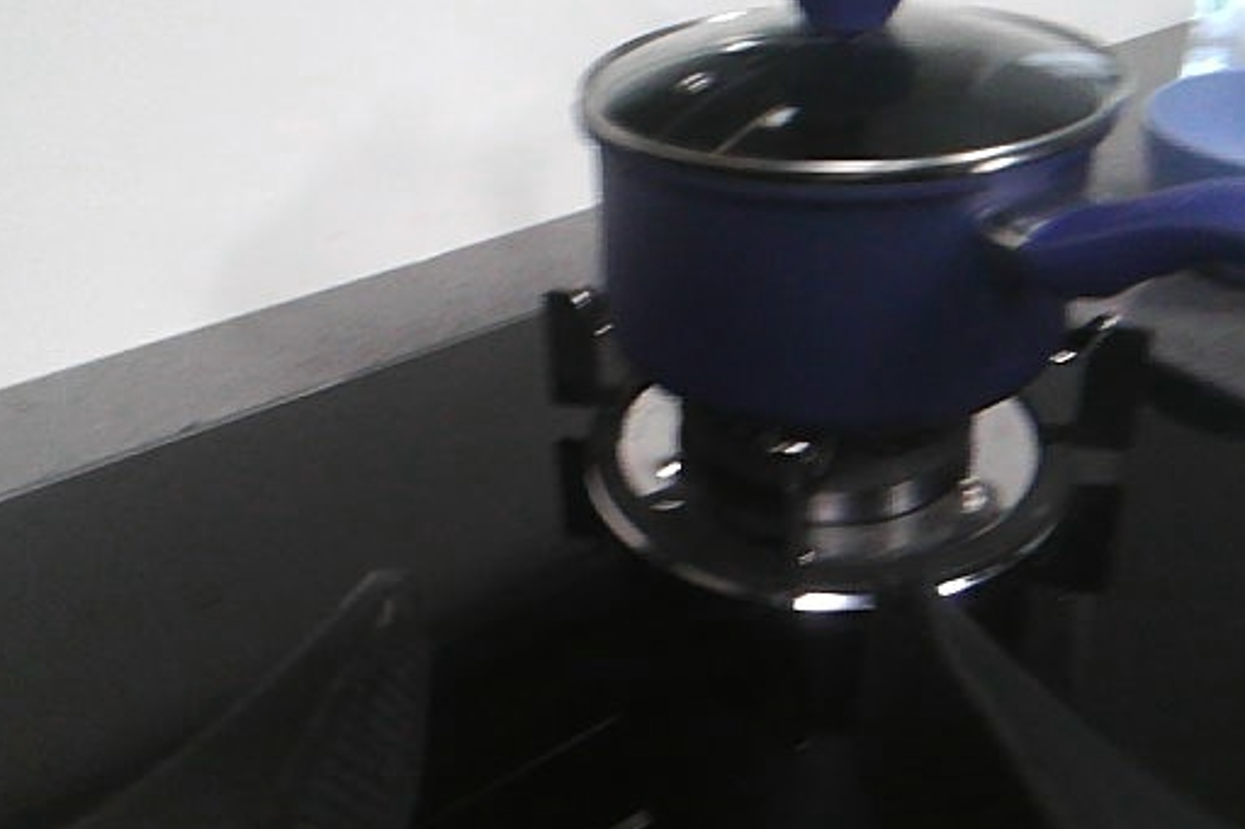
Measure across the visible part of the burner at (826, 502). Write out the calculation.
Actual size ≈ 15.9 cm
Opposite edges: (588, 494), (1057, 510)
Size in pixels = √((1057 - 588)² + (510 - 494)²) = 469 px
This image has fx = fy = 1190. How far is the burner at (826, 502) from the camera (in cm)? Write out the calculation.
Depth = focal length · actual size / size in pixels = 1190 · 15.9 / 469 = 40.3 cm
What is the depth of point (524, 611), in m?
0.389
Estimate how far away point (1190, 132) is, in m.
0.603
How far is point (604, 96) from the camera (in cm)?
37.0
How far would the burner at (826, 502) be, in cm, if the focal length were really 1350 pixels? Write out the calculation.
Depth = focal length · actual size / size in pixels = 1350 · 15.9 / 469 = 45.8 cm
